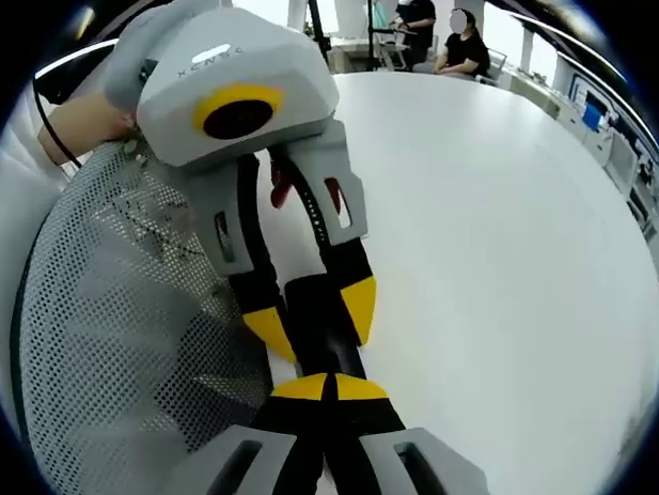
### If I'm looking through this camera, how far away is point (352, 232)? Tell me briefly.
Around 119mm.

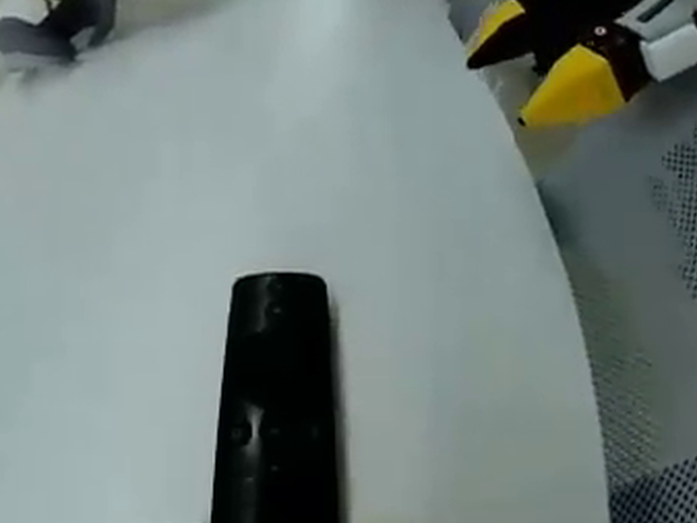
### If I'm looking through this camera, how far away is point (588, 449)? Tell me briefly.
Around 144mm.

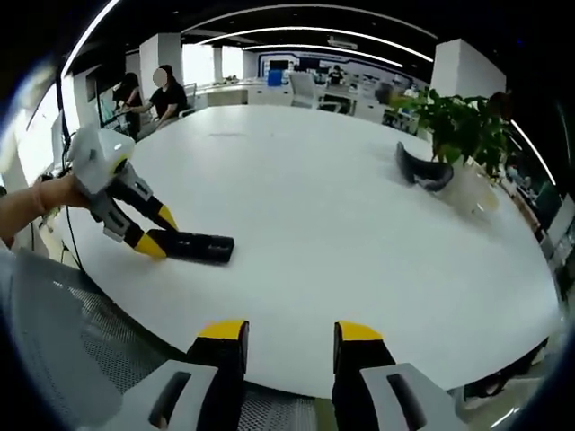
### If I'm looking through this camera, how far away is point (260, 123)? Tell me briefly.
Around 647mm.

